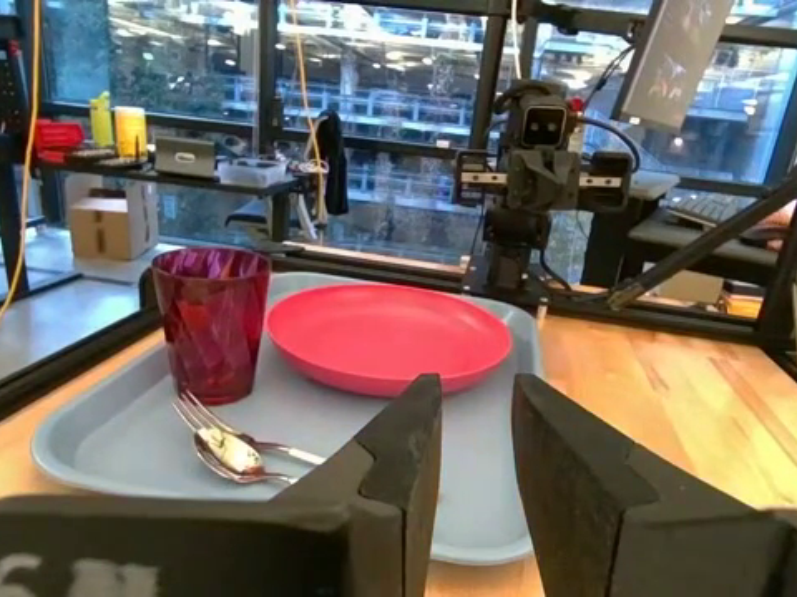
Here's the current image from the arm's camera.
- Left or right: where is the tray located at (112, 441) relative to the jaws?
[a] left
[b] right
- [a]
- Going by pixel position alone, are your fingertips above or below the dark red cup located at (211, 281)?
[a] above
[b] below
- [b]
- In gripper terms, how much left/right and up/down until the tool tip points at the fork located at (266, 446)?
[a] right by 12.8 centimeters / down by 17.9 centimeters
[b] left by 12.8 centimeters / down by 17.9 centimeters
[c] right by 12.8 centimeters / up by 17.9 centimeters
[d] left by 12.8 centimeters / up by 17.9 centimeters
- [b]
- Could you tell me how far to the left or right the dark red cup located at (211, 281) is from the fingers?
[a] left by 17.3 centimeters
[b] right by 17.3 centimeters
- [a]
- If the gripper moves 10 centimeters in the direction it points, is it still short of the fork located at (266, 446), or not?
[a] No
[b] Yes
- [b]
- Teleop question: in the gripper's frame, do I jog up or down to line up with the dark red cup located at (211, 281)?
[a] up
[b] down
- [b]
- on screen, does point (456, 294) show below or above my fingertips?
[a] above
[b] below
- [a]
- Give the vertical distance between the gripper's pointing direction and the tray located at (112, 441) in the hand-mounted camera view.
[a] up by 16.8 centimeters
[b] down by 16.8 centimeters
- [b]
